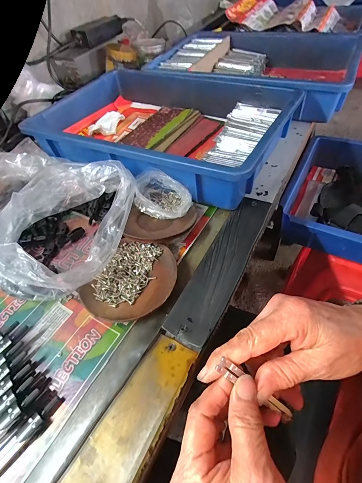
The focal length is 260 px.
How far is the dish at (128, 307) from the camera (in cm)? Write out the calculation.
Opposite edges: (166, 246), (97, 318)
Actual size ≈ 11.8 cm
Size in the image = √((166 − 97)² + (318 − 246)²) = 100 px
Distance = focal length × actual size ÷ size in the image = 260 × 11.8 ÷ 100 = 30.7 cm
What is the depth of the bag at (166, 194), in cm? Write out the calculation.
Opposite edges: (133, 201), (192, 201)
Actual size ≈ 8.4 cm
Size in the image = 192 − 133 = 59 px
Distance = focal length × actual size ÷ size in the image = 260 × 8.4 ÷ 59 = 37.0 cm
